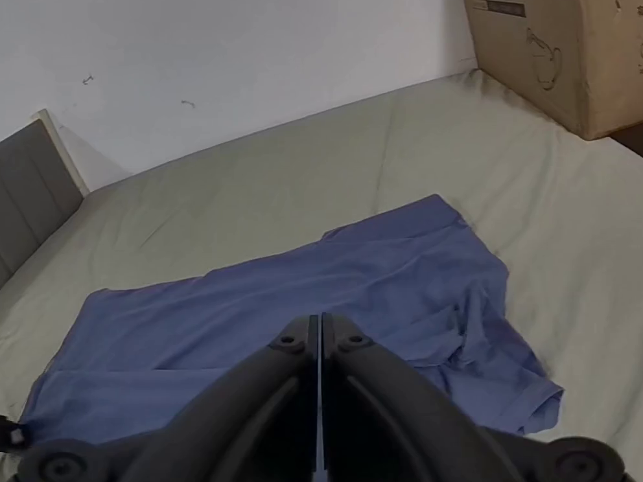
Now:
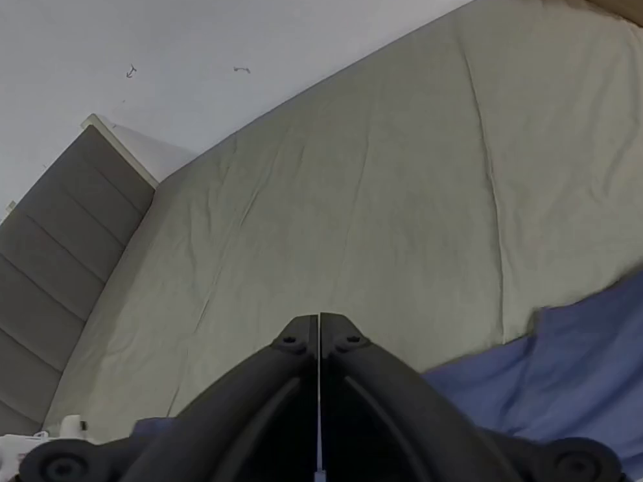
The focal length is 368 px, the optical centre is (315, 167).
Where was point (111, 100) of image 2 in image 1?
[63, 100]
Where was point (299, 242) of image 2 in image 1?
[179, 276]
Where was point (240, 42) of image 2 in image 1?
[192, 77]
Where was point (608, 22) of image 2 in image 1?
[536, 122]
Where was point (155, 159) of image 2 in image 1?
[91, 169]
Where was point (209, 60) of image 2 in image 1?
[160, 87]
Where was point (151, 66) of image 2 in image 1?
[107, 79]
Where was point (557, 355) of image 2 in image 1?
hidden
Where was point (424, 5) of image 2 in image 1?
[372, 79]
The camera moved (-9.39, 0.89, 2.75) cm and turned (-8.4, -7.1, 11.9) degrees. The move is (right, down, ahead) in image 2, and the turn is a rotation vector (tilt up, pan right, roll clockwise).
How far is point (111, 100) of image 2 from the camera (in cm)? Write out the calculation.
In image 1: (63, 100)
Lens distortion: too large to triangulate
Depth by eye ~ 121.0 cm
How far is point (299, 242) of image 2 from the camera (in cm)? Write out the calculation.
In image 1: (179, 276)
Lens distortion: too large to triangulate
Depth by eye ~ 59.4 cm
